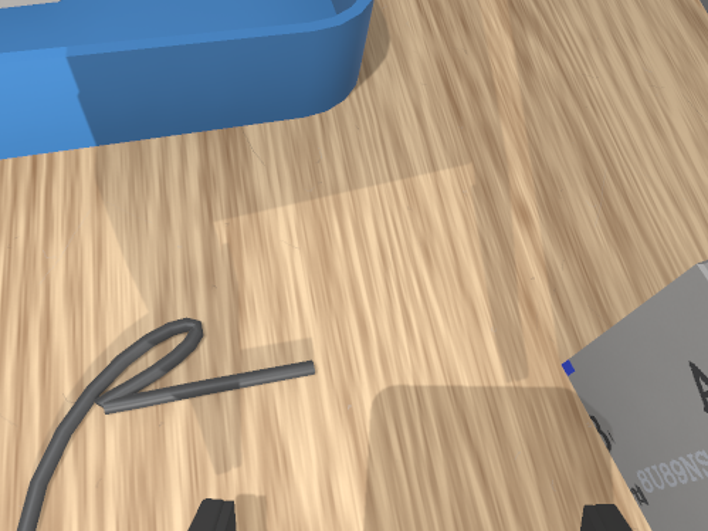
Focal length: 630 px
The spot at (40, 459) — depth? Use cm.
Maybe 17.0 cm.
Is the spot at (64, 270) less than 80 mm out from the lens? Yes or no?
No.
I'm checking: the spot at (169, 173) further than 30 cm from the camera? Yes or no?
No.
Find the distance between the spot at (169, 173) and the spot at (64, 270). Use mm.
Looks like 48 mm.
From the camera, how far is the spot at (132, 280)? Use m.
Estimated at 0.198 m.
